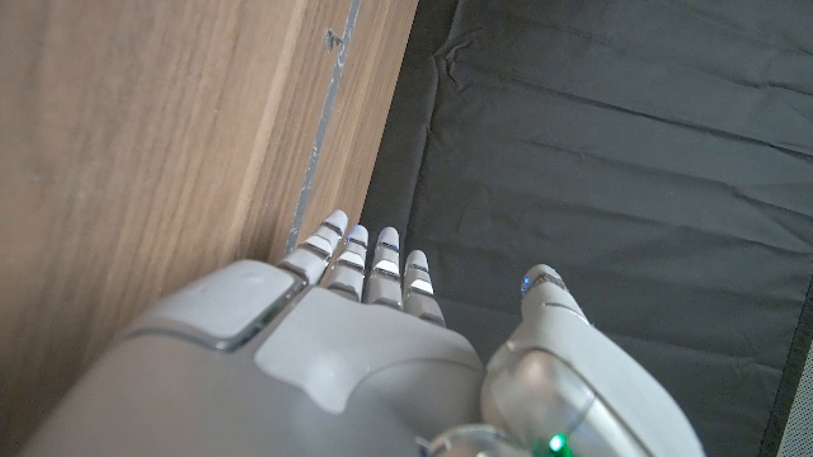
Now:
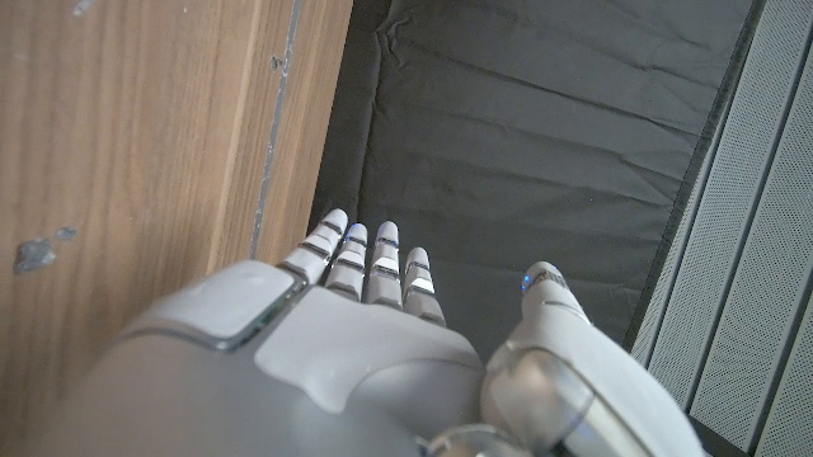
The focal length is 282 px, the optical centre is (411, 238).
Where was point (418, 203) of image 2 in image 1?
[476, 241]
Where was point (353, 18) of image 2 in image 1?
[410, 43]
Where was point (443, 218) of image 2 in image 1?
[506, 260]
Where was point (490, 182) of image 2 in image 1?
[565, 217]
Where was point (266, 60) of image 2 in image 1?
[320, 31]
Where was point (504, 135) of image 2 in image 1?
[581, 163]
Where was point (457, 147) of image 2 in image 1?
[524, 177]
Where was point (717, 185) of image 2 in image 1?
out of view
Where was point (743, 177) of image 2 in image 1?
out of view
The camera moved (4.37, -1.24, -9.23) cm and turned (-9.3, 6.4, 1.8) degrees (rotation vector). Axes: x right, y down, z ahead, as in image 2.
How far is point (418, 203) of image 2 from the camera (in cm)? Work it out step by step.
Match in image 1: (476, 241)
Lens distortion: small
With the camera's turn undone = (476, 241) rotated by (9.3, -6.4, -1.8) degrees = (443, 194)
Shift in x = 443 - 418 = 25 px
Pixels from centre = 443 - 411 = 32 px
Depth = (focal length * move right - pixels from centre * move ahead) / shift = (282 * 4.37 - 32 * (-9.23)) / 25 = (1232.34 - (-295.36)) / 25 = 1527.7 / 25 = 61.1 cm
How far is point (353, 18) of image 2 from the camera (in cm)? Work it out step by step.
Match in image 1: (410, 43)
Lens distortion: small, but non-square pixels can throw off triangulation
Estimated depth ~ 53.6 cm
